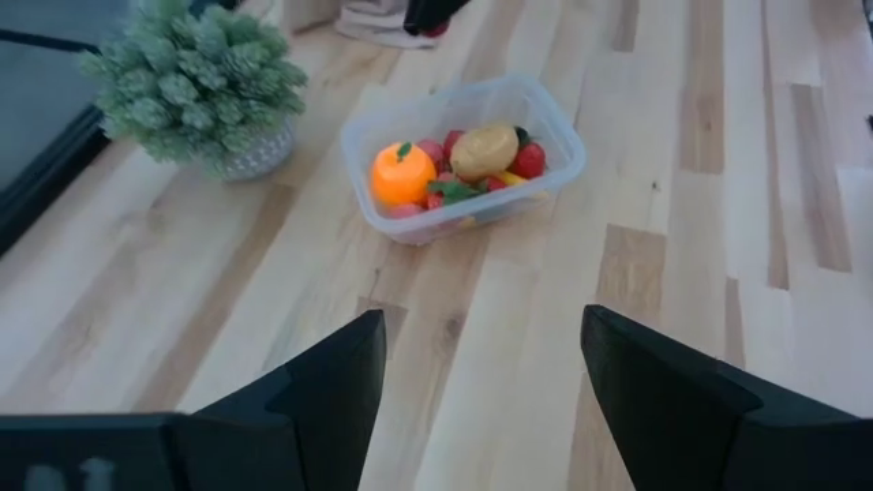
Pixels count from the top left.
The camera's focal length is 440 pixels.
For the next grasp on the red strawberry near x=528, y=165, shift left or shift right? right
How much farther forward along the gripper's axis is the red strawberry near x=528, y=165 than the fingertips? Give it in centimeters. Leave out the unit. 27.3
